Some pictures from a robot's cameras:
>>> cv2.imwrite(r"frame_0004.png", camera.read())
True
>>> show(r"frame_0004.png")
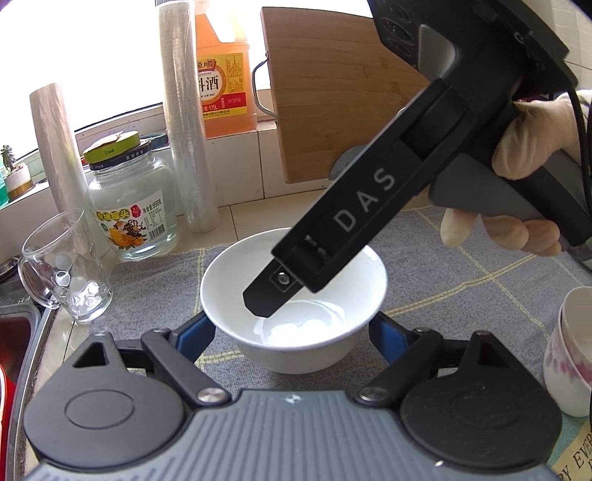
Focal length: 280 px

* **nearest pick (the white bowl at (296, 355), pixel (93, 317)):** the white bowl at (296, 355)
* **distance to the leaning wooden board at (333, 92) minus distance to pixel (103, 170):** 0.08 meters
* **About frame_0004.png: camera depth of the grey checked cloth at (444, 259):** 0.28 meters
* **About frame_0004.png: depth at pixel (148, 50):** 0.36 meters
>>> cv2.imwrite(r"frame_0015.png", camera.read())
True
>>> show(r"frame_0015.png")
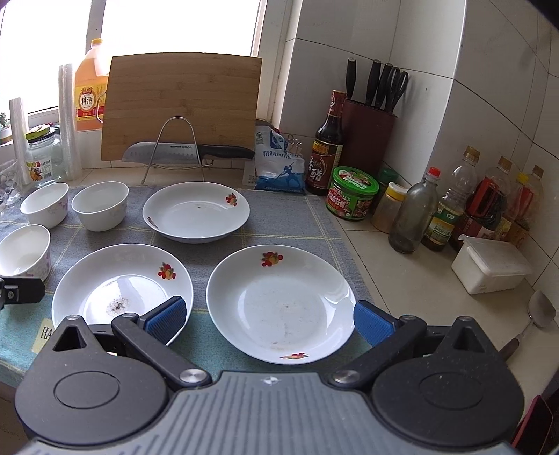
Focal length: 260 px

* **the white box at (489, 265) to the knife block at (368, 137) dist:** 0.39 meters
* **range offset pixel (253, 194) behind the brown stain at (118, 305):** 0.27 meters
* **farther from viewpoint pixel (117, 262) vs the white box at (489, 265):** the white box at (489, 265)
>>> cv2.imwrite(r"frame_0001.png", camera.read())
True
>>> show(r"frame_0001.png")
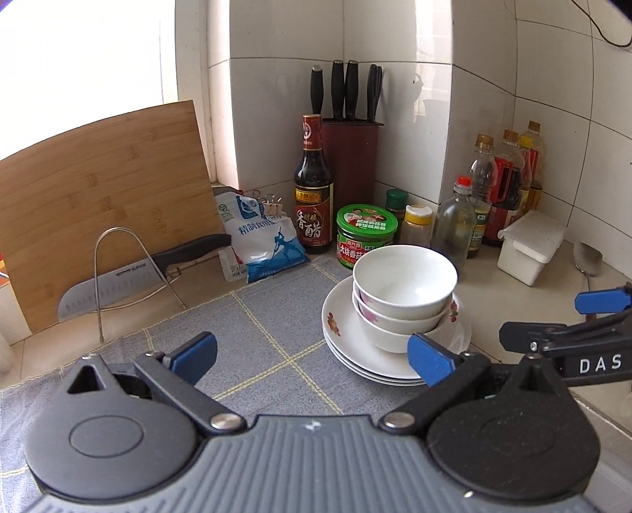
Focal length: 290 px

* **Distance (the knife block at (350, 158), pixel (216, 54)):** 0.31 meters
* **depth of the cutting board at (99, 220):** 0.32 meters
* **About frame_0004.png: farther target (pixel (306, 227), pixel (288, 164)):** pixel (288, 164)
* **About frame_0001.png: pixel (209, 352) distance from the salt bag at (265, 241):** 0.35 meters
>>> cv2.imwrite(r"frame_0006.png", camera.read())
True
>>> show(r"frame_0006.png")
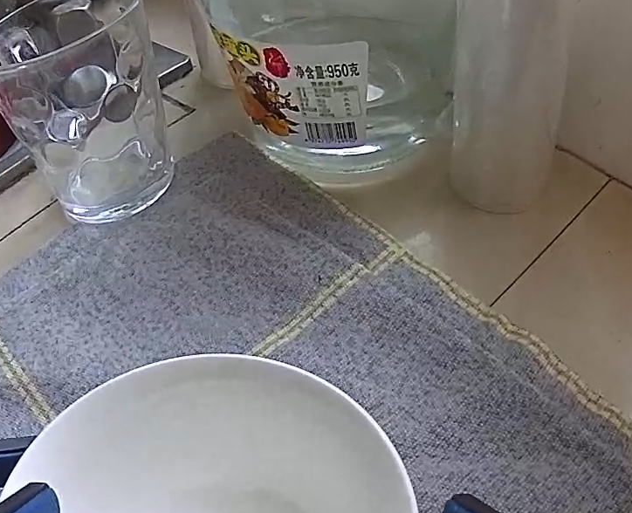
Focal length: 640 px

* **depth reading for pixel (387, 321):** 0.25 meters
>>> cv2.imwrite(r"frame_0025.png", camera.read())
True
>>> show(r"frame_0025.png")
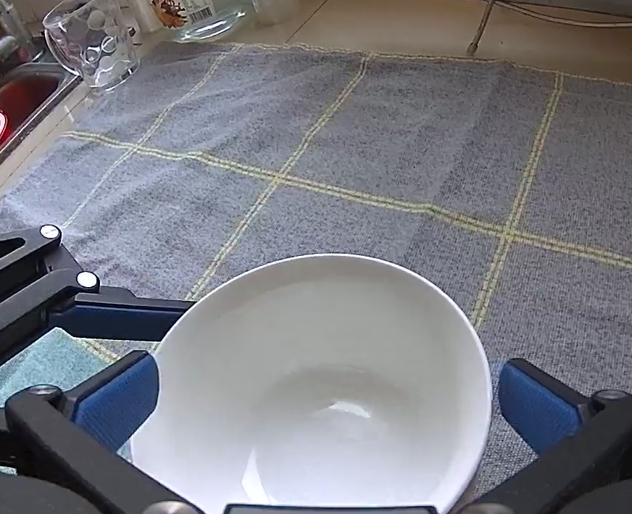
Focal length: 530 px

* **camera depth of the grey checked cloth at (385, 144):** 0.35 meters
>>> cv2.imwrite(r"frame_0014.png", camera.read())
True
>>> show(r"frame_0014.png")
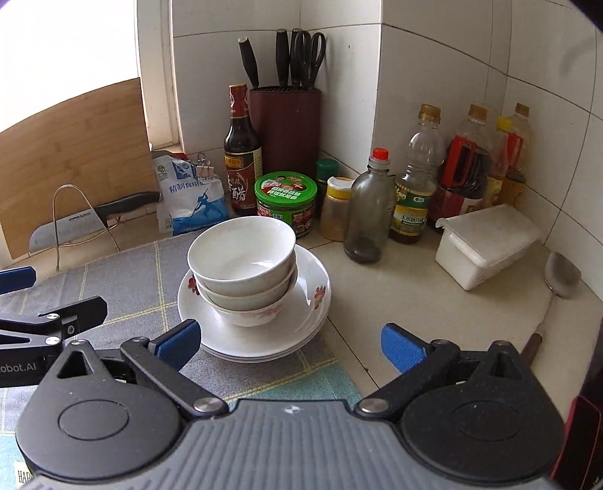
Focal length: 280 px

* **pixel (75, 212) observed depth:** 0.39 meters
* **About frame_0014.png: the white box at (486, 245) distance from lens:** 0.34 meters
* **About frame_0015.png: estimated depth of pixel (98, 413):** 0.04 meters
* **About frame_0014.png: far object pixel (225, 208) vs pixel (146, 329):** pixel (225, 208)
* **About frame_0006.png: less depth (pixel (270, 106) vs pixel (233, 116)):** pixel (270, 106)
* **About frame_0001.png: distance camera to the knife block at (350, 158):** 0.49 meters
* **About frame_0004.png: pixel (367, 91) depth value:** 0.33 meters
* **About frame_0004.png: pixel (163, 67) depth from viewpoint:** 0.23 meters
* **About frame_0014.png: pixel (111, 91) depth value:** 0.36 meters
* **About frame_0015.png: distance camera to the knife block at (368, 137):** 0.54 meters
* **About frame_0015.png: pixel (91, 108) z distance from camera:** 0.45 meters
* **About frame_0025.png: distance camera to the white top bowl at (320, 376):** 0.17 meters
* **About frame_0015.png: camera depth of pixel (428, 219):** 0.43 meters
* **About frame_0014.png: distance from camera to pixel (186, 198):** 0.47 meters
